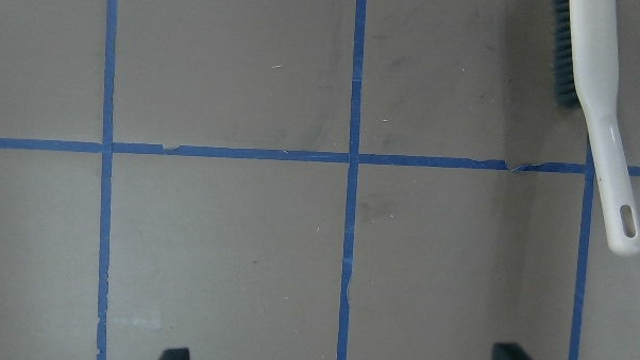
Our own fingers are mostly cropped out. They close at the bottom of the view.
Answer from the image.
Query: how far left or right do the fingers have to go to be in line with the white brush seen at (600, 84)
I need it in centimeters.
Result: right: 24.9
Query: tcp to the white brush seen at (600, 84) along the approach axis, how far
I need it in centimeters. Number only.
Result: 29.1
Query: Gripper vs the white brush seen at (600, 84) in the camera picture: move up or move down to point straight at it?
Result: up
